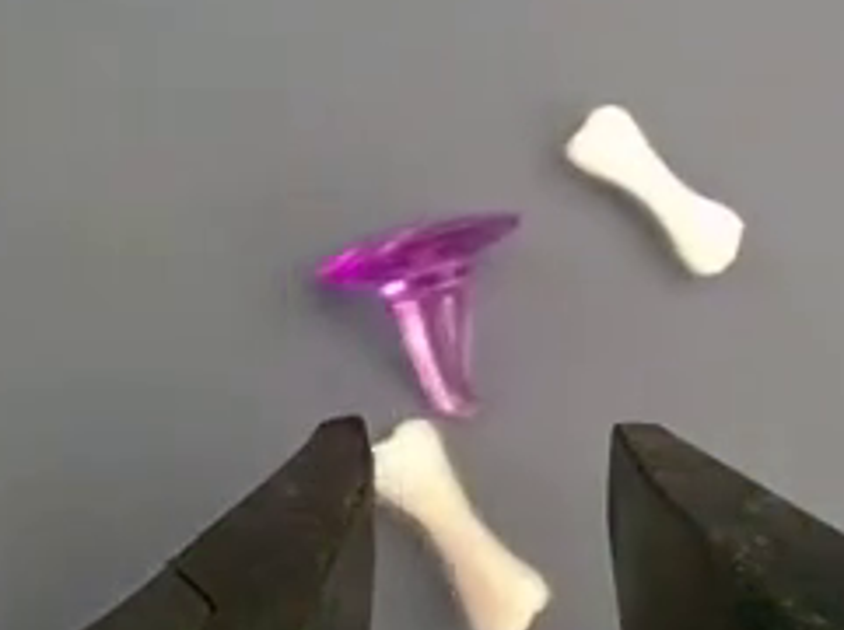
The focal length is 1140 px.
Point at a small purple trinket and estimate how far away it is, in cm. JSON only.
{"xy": [407, 264], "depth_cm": 12.4}
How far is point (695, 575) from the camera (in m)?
0.081
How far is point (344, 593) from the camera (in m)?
0.083
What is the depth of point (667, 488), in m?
0.088
